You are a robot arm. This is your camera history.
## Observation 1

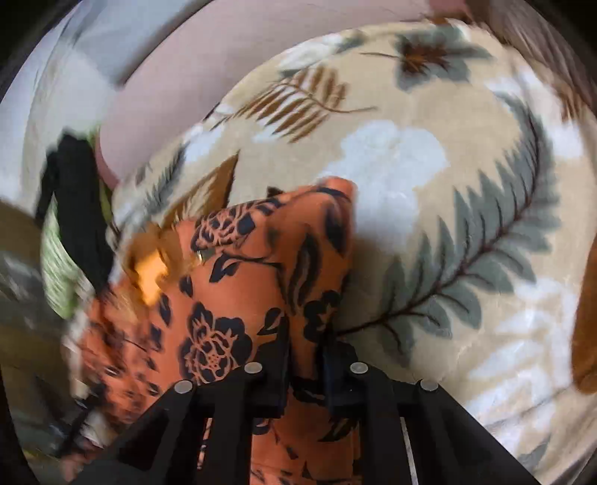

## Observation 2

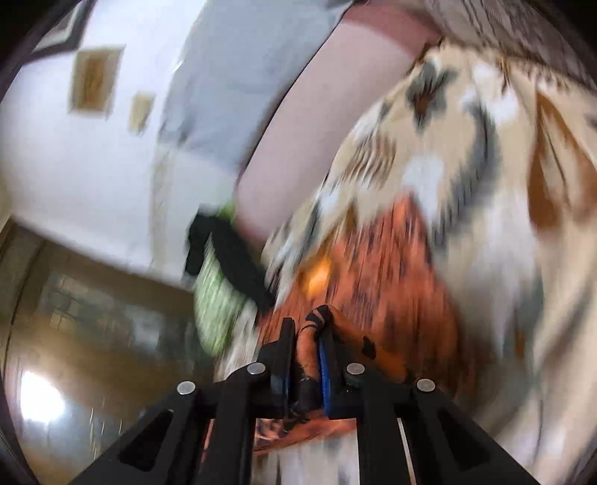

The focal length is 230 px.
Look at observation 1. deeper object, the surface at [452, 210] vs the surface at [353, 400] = the surface at [452, 210]
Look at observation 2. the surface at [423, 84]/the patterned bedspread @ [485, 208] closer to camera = the patterned bedspread @ [485, 208]
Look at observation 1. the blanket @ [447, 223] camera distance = 10.9 centimeters
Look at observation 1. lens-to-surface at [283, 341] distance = 9.7 centimeters
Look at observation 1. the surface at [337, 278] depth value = 10.3 centimeters
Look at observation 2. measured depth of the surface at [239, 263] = 70.2 centimeters
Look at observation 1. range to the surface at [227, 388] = 6.6 centimeters
